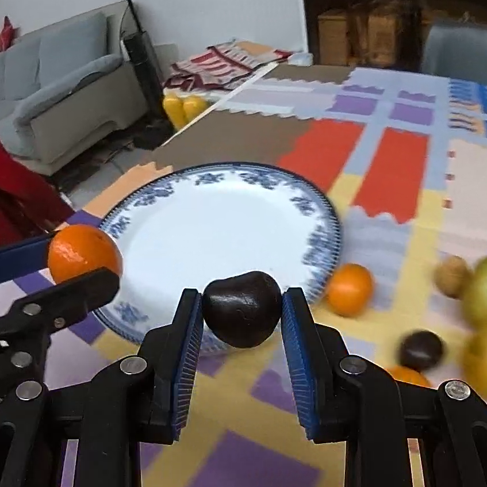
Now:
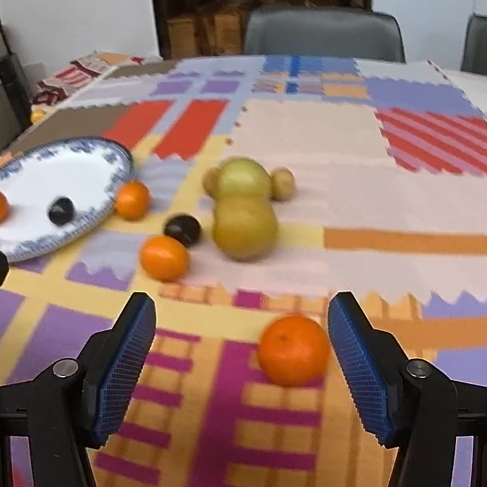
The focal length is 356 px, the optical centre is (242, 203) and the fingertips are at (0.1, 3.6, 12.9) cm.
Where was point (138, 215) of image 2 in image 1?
[355, 310]
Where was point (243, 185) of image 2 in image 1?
out of view
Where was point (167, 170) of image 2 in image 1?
[380, 236]
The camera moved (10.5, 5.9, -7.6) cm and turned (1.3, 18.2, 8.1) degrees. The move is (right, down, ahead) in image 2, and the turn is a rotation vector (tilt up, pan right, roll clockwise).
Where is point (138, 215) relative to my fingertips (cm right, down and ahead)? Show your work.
Same point in image 1: (355, 310)
Lens distortion: too large to triangulate
Depth ~ 30.3 cm
Right of the camera ~ -9.1 cm
Down from the camera ~ 1.0 cm
From the fingertips = (right, down, depth) - fingertips = (-9.1, 1.0, 30.3) - (0.1, 3.6, 12.9) = (-9.2, -2.6, 17.4) cm
Would closing now pinch that exact spot? no
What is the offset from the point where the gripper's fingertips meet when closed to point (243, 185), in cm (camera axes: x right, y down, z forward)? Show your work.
Same point in image 1: out of view, so can't triangulate
Depth ~ 27.8 cm
Right of the camera = (x - centre x) * depth / focal length = (243 - 242) * 27.8 / 356 = 0.1 cm
Down from the camera = (y - centre y) * depth / focal length = (185 - 203) * 27.8 / 356 = -1.4 cm
From the fingertips = (right, down, depth) - fingertips = (0.1, -1.4, 27.8) - (0.1, 3.6, 12.9) = (0.0, -5.0, 14.9) cm
Would closing now pinch that exact spot? no
